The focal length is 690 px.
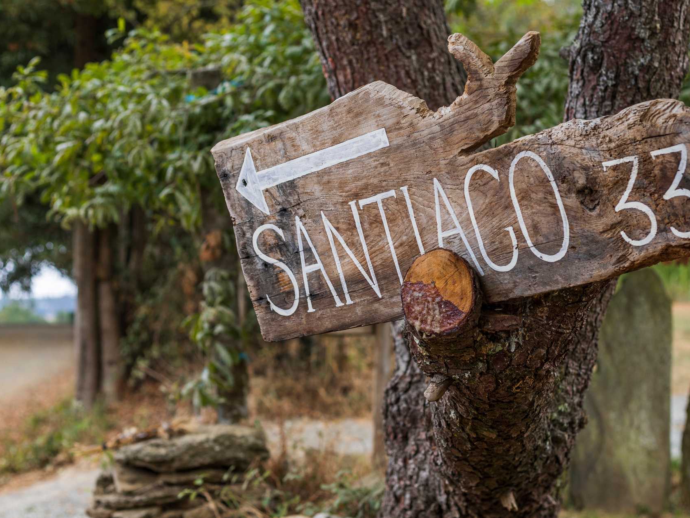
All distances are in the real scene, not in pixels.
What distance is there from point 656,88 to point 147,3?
6107 millimetres

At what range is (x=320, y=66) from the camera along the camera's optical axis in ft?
11.2

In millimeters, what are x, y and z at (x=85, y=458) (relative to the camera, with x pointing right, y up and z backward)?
(-2266, -1737, -6126)

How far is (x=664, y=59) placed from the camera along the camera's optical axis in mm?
2047

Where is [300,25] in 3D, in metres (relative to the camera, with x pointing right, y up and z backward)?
(-0.24, 1.23, -3.67)

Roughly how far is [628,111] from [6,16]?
7472mm

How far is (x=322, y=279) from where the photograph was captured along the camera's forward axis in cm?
164

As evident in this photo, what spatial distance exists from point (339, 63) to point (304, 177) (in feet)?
3.44

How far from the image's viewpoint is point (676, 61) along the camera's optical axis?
81.7 inches

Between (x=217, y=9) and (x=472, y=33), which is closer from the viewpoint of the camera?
(x=472, y=33)

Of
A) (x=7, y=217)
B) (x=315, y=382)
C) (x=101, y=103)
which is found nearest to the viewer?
(x=101, y=103)

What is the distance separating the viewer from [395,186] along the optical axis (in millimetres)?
1537

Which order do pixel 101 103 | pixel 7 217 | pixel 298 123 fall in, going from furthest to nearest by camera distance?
pixel 7 217 → pixel 101 103 → pixel 298 123

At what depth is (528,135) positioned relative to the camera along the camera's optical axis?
140 centimetres

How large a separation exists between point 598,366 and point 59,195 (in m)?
3.49

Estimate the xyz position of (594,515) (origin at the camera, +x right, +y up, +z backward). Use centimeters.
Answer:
(160, -164, -437)

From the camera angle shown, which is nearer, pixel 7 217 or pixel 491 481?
pixel 491 481

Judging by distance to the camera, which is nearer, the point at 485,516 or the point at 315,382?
the point at 485,516

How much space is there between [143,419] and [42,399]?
2.36m

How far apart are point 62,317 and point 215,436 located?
1567cm

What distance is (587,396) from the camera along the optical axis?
4.62m

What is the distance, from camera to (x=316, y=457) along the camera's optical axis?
3864 millimetres

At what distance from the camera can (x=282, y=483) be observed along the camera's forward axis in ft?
12.4
